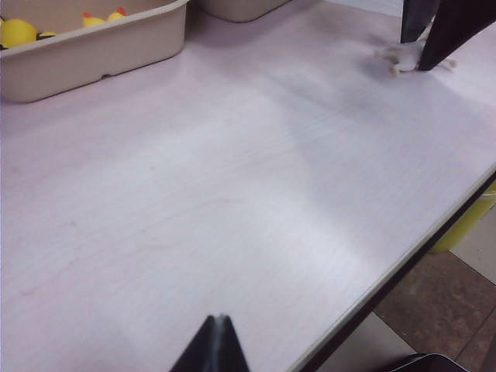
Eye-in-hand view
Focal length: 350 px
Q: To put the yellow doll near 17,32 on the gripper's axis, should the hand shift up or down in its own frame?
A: Shift up.
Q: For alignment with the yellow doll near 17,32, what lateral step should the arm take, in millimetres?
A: Looks like 174 millimetres left.
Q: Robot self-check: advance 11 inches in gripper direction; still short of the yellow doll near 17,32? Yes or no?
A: no
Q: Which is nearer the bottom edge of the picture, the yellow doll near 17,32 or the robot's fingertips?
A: The robot's fingertips are nearer the bottom of the picture than the yellow doll near 17,32.
